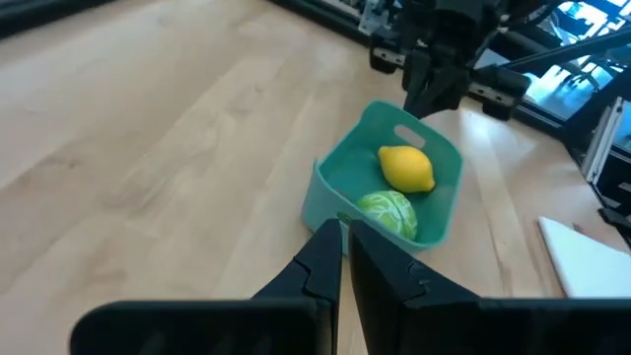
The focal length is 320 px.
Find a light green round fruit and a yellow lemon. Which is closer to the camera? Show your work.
Light green round fruit: at (385, 205), depth ≈ 23.7 cm
Yellow lemon: at (406, 164), depth ≈ 29.1 cm
Comparison: 23.7 < 29.1
Closer to the camera: light green round fruit
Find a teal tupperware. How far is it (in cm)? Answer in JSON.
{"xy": [347, 177], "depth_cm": 30.3}
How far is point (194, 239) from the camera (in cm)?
21.0
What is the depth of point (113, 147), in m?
0.23
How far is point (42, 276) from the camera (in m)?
0.17
